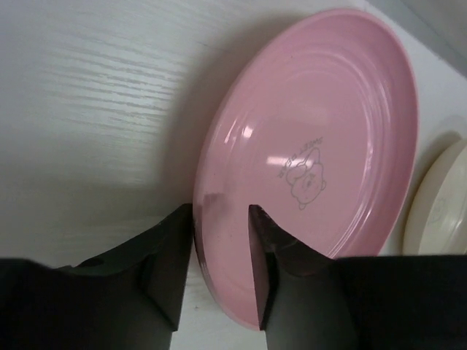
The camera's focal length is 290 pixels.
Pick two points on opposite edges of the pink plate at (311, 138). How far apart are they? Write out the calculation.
Actual span ≈ 17.9 cm
Opposite edges: (243, 324), (367, 14)
Span in pixels = √((367 - 243)² + (324 - 14)²) = 334 px
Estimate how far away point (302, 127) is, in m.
0.17
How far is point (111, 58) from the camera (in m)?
0.11
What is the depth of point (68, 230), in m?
0.12
